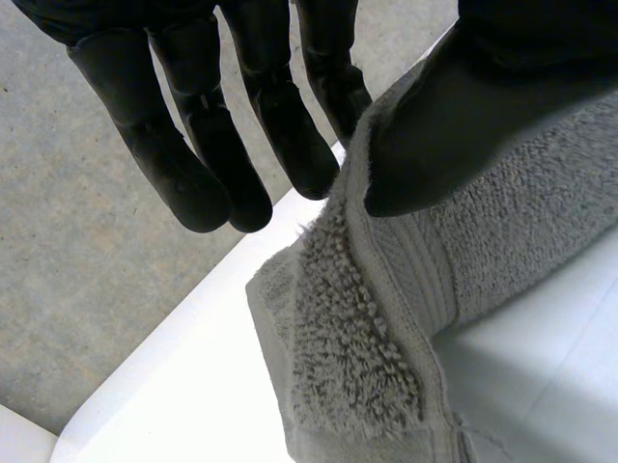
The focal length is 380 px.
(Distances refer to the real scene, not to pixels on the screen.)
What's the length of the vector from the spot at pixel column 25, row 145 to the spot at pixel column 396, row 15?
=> around 66.8 cm
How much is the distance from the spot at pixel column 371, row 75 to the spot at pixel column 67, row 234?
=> around 58.5 cm
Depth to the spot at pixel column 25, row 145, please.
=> around 51.4 cm
